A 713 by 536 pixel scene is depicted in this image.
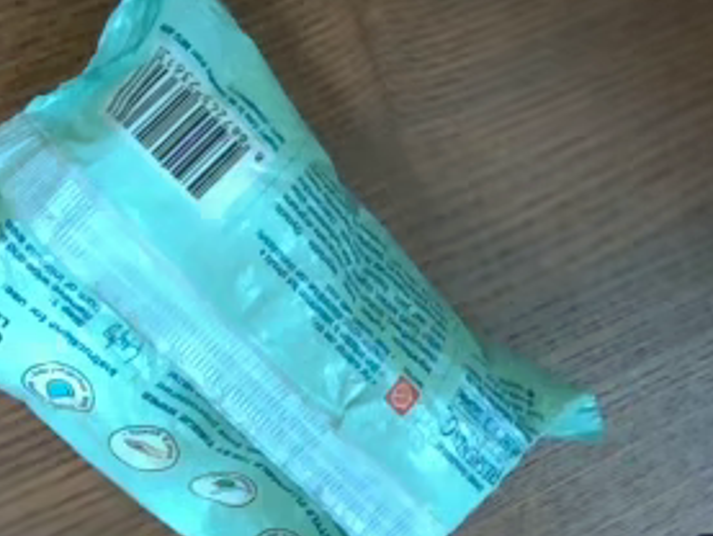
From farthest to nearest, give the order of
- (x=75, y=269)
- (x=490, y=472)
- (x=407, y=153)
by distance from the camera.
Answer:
1. (x=407, y=153)
2. (x=490, y=472)
3. (x=75, y=269)

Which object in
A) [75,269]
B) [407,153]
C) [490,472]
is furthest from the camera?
[407,153]

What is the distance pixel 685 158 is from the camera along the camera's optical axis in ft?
0.679

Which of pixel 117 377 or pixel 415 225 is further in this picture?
pixel 415 225

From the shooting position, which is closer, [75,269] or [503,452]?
[75,269]

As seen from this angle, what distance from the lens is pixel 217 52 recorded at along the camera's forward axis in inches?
5.45

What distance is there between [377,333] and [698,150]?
0.109 metres

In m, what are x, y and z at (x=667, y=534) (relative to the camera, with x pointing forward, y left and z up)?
(0.219, -0.079, -0.068)

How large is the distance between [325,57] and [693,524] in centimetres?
15.1

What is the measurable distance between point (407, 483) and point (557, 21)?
0.355ft

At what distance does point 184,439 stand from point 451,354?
0.165 feet

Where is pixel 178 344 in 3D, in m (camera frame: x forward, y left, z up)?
(0.135, 0.029, -0.012)

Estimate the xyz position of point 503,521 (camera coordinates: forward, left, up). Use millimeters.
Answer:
(201, -34, -60)

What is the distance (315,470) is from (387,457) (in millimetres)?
13

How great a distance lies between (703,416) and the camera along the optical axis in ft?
0.715

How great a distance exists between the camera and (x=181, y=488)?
15.5cm

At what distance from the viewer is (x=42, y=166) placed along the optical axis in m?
0.129

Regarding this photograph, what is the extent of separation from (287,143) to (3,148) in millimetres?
46

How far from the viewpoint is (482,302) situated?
7.59 inches

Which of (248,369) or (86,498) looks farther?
(86,498)

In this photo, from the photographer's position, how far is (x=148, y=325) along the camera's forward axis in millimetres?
134

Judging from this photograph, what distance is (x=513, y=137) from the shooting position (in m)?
0.190

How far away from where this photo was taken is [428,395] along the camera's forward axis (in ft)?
0.483
